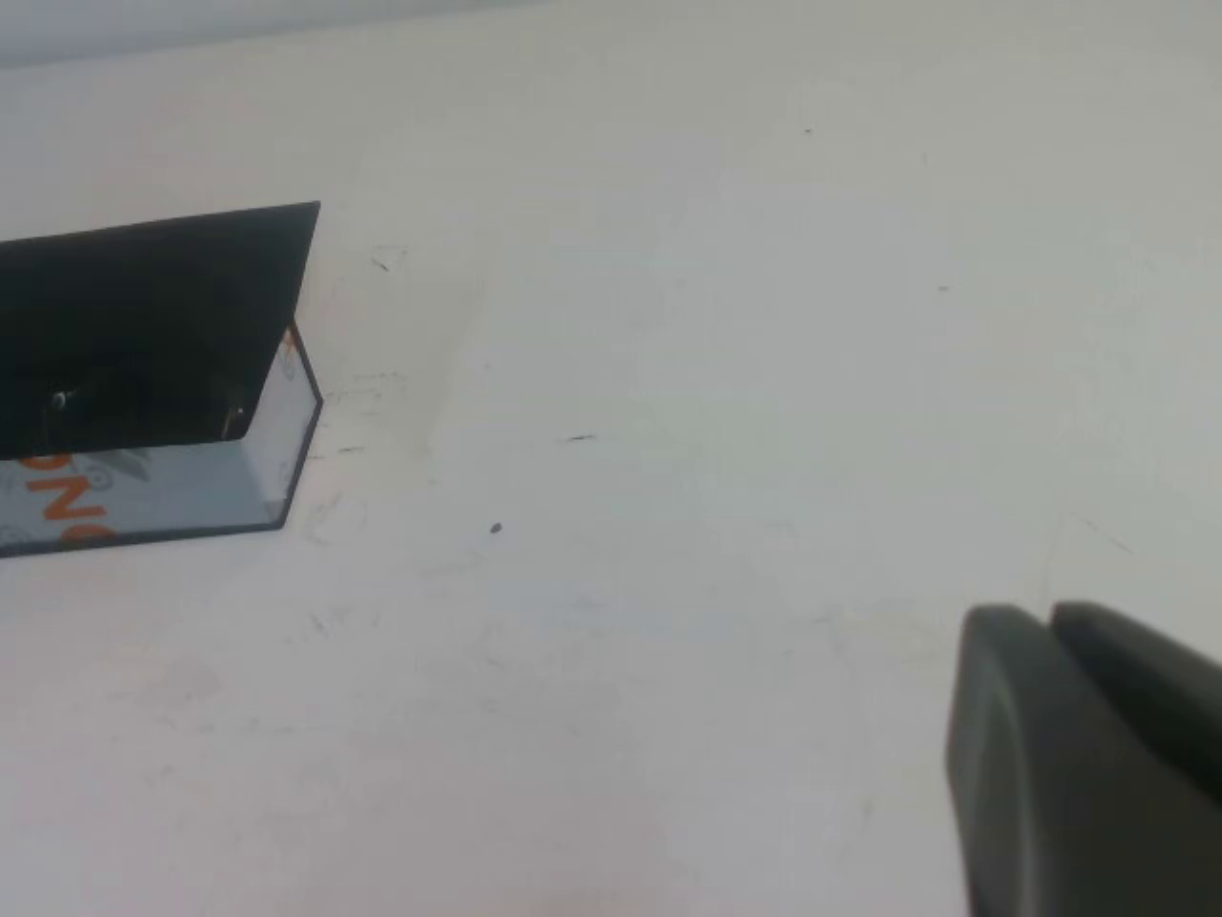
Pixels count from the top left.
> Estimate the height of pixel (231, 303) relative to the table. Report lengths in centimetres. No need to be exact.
around 4 centimetres
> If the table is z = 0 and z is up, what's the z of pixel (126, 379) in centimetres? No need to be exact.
around 4 centimetres
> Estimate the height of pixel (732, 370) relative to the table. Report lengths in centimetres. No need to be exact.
around 0 centimetres
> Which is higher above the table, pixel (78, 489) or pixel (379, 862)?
pixel (78, 489)
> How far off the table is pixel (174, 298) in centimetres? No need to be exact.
around 4 centimetres
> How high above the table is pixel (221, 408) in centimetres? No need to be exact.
around 4 centimetres
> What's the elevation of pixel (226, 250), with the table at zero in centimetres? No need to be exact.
around 5 centimetres
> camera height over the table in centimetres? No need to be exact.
around 24 centimetres
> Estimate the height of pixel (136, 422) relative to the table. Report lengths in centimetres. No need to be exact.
around 3 centimetres
